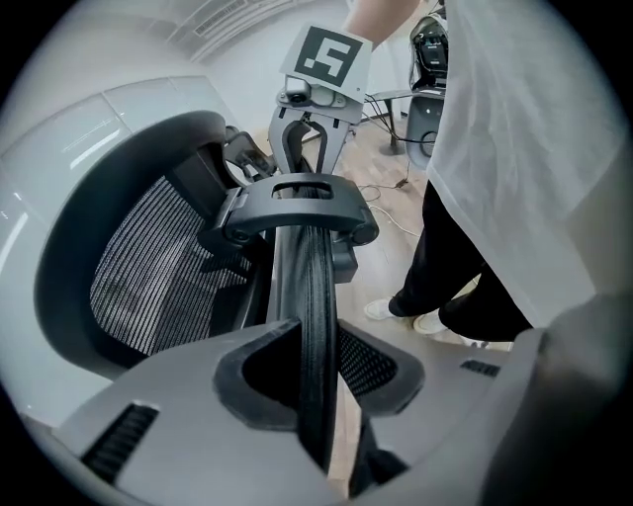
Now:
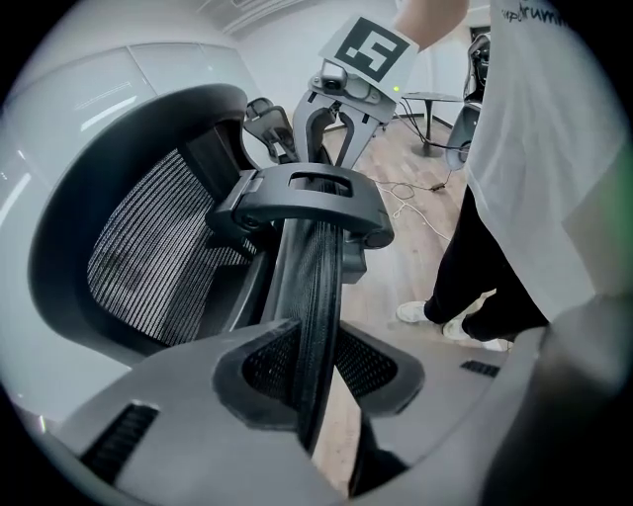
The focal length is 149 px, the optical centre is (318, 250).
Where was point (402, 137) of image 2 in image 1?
[370, 139]
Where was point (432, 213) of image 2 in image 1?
[398, 211]
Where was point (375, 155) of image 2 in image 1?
[344, 162]
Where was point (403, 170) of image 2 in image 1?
[370, 172]
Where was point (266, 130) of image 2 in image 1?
[238, 154]
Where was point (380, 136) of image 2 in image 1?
[350, 141]
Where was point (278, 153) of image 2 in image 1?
[252, 174]
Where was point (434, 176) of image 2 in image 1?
[401, 173]
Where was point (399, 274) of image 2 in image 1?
[365, 274]
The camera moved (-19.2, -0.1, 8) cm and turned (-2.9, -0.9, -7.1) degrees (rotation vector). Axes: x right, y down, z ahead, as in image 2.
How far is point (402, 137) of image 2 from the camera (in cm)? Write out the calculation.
Same point in image 1: (370, 139)
Lens distortion: too large to triangulate
Depth ≈ 169.0 cm
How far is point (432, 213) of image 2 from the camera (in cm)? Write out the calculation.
Same point in image 1: (398, 211)
Lens distortion: too large to triangulate
Depth ≈ 95.3 cm
